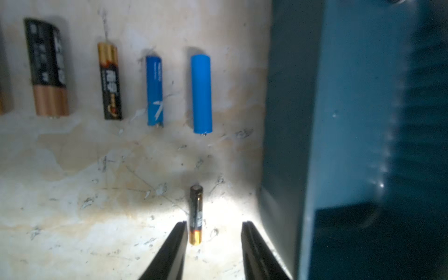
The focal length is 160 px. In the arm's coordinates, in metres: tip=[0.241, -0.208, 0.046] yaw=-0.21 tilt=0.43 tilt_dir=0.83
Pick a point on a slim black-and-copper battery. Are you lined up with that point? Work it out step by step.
Slim black-and-copper battery: pixel (196, 216)
Going straight down, the gripper lands at: (209, 200)
Offset right in the image ~ -0.011 m
Offset up in the image ~ -0.005 m
Image right, in the arm's axes = (cos(yaw), sin(yaw)) = (cos(-0.21), sin(-0.21)) = (0.978, -0.208)
Image up, in the arm's axes = (-sin(yaw), cos(yaw)) = (0.208, 0.978)
Move = offset right * image right + offset up * image up = -0.011 * (0.978, -0.208) + (-0.005) * (0.208, 0.978) = (-0.012, -0.003) m
New position = tip + move = (0.241, -0.208) + (-0.012, -0.003) = (0.229, -0.211) m
Distance to move = sqrt((-0.012)**2 + (-0.003)**2) = 0.012 m
Lined up (within 0.02 m)? 0.012 < 0.02, so yes
